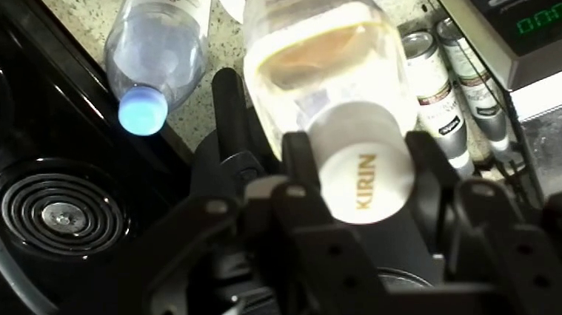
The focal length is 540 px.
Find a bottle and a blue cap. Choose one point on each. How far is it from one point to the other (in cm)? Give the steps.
Bottle: at (156, 46), depth: about 39.3 cm
Blue cap: at (143, 106), depth: about 36.0 cm
Offset in the image plane: about 4.5 cm
Depth offset = 39.3 - 36.0 = 3.3 cm
Total distance = sqrt(offset in the image plane^2 + depth offset^2) = sqrt(4.5^2 + 3.3^2) = 5.6 cm
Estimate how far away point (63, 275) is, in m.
0.742
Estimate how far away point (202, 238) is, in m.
0.108
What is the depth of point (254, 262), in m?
0.121
